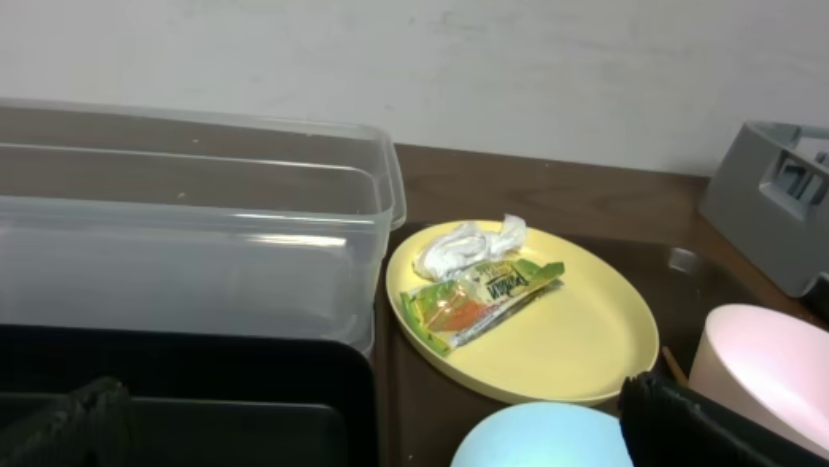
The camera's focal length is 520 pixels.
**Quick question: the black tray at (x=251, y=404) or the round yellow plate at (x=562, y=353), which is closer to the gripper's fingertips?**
the black tray

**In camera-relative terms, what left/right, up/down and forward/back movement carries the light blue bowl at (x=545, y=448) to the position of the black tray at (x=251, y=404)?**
15.1cm left; 1.1cm up; 3.2cm forward

